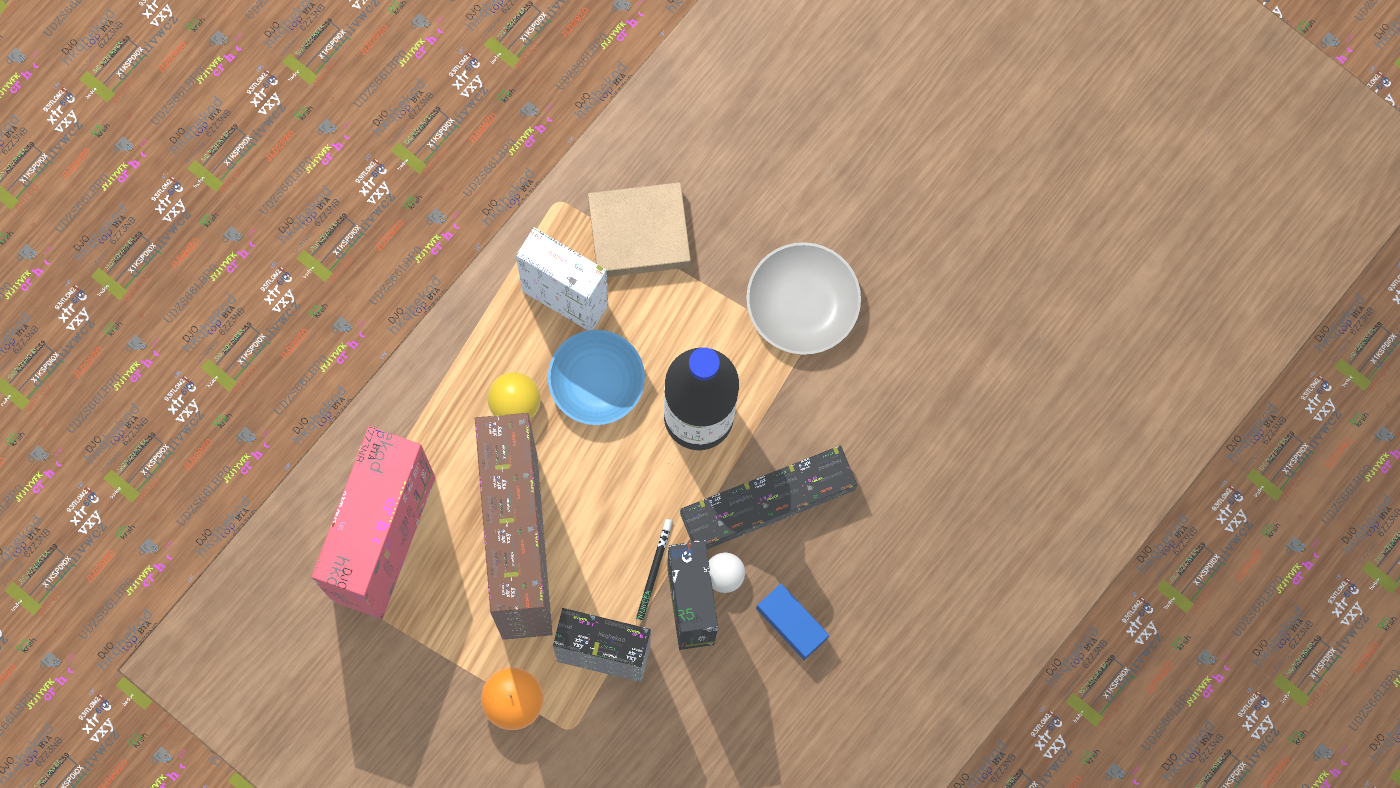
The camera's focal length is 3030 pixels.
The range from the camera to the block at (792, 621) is 3.20 m.
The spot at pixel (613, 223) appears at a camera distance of 3.28 m.
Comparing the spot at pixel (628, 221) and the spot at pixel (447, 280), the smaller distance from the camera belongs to the spot at pixel (628, 221).
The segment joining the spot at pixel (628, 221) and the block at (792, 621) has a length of 0.47 m.
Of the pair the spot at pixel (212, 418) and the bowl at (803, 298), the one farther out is the spot at pixel (212, 418).
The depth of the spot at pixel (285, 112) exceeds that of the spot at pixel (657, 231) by 0.81 m.
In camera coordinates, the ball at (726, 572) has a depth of 3.20 m.
